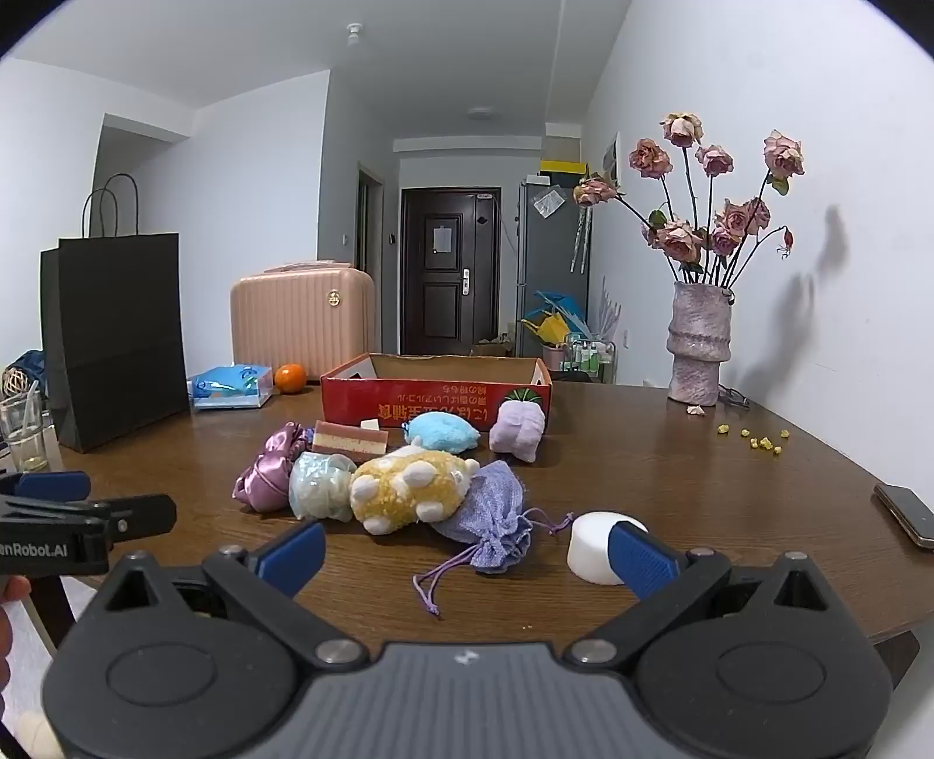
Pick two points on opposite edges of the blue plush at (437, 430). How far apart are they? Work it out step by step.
True span ≈ 9.4 cm
Endpoints: (403, 423), (479, 439)
Span in pixels = sqrt((479 - 403)^2 + (439 - 423)^2) = 78 px
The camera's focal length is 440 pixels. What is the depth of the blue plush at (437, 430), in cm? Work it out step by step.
Distance from the camera = focal length * true span / span in pixels = 440 * 9.4 / 78 = 53.0 cm
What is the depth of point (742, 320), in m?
0.893
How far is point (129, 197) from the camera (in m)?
2.677
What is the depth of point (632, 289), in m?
1.948
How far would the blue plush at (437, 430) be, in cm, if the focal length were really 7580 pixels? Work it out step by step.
Distance from the camera = focal length * true span / span in pixels = 7580 * 9.4 / 78 = 913.5 cm
